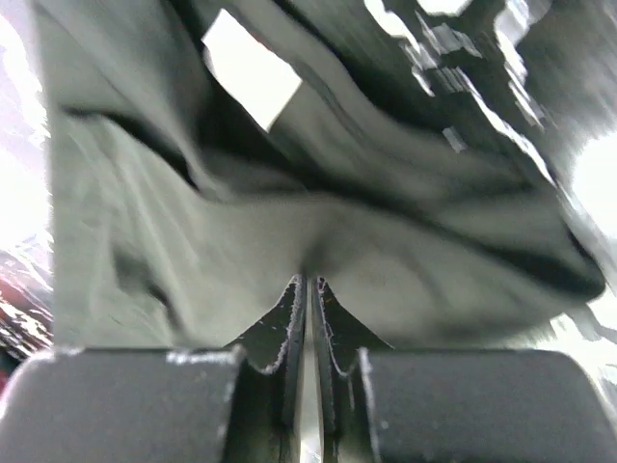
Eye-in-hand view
Operator: Work out which of the cloth located at x=191, y=209 and the white label is closer to the camera.
(a) the white label
(b) the cloth
Robot: a
Operator: how big is the white label lengthwise
(a) 3.1 inches
(b) 6.2 inches
(c) 1.5 inches
Robot: c
Operator: How far do you reckon the cloth located at x=191, y=209 is from the white label located at x=260, y=81?
(a) 2.8 inches
(b) 5.0 inches
Robot: a
